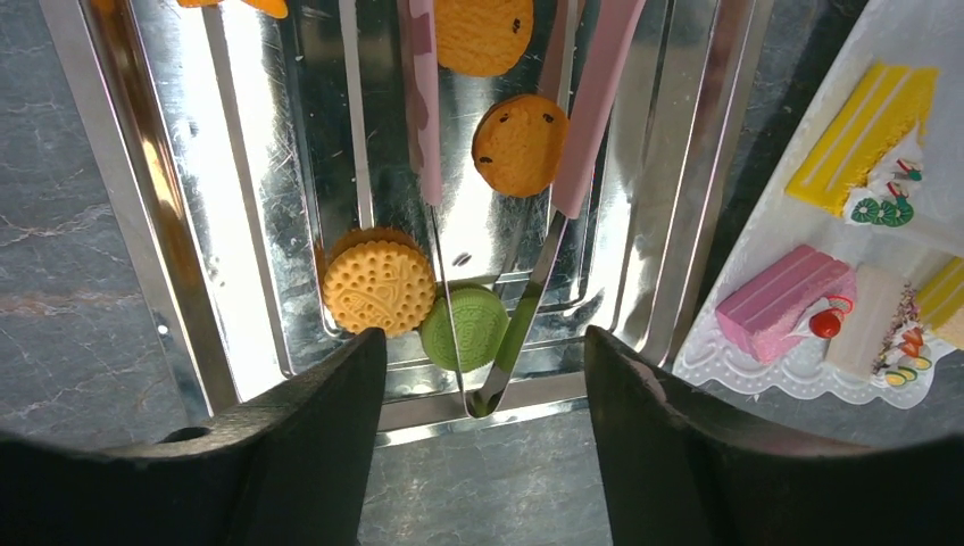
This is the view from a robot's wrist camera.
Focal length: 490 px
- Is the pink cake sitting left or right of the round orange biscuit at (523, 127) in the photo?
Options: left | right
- right
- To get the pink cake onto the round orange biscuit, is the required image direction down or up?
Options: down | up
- up
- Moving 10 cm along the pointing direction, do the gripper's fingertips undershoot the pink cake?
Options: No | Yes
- No
